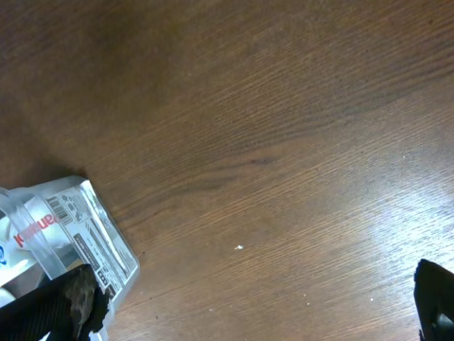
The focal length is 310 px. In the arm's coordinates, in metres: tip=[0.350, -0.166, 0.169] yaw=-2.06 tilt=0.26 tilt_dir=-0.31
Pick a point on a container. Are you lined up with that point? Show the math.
Container: at (25, 232)
Where the gripper would land: (254, 173)
Error right in the image ≈ -0.138 m
Error up in the image ≈ -0.021 m
Image right, in the arm's axes = (cos(yaw), sin(yaw)) = (cos(-2.06), sin(-2.06)) = (-0.470, -0.883)
Image up, in the arm's axes = (-sin(yaw), cos(yaw)) = (0.883, -0.470)
Move = error right × image right + error up × image up = -0.138 × (-0.470, -0.883) + (-0.021) × (0.883, -0.470) = (0.046, 0.132) m
Target = tip + move = (0.350, -0.166) + (0.046, 0.132) = (0.396, -0.034) m
Distance to move = √(0.046² + 0.132²) = 0.140 m
Lined up (within 0.02 m)? 0.140 ≥ 0.02, so no
